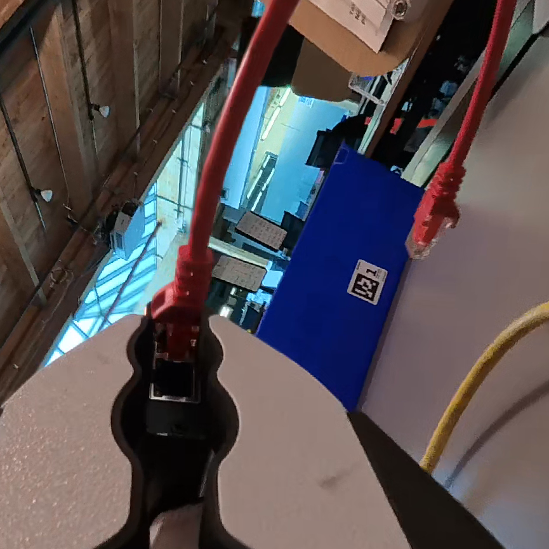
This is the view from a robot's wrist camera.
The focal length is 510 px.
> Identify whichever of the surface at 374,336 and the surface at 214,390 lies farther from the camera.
surface at 374,336
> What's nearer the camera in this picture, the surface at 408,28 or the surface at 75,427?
surface at 75,427
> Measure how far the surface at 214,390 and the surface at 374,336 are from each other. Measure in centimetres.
40.2
